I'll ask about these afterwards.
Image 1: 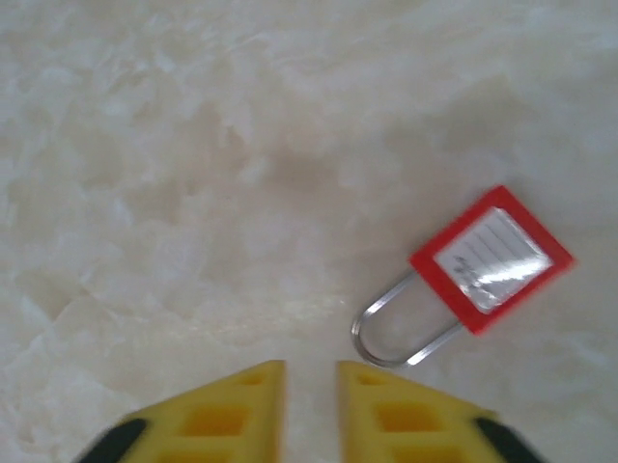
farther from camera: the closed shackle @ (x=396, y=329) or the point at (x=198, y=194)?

the point at (x=198, y=194)

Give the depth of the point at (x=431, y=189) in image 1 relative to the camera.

16 cm

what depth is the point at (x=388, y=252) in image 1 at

17 cm

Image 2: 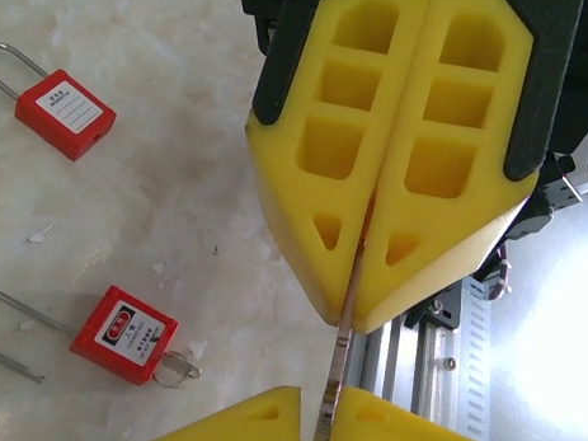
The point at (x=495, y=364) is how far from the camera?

46 cm

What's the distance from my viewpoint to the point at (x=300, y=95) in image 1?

18 cm

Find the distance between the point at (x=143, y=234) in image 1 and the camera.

20 cm

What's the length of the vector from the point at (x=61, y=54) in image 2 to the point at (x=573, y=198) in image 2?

39 cm

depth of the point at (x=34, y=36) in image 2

35 cm

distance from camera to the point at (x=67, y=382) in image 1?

22 cm

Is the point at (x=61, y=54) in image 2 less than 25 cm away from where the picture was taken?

no

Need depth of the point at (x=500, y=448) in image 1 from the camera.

6 cm

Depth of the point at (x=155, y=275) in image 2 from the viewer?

32 cm

